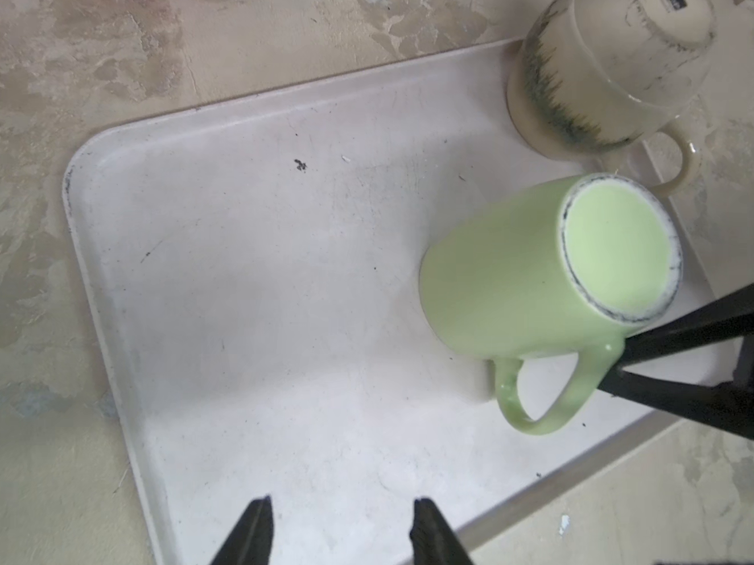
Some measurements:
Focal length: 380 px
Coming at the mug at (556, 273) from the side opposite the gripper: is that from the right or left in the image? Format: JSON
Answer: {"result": "right"}
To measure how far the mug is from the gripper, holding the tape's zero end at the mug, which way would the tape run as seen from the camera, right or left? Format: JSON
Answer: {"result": "left"}
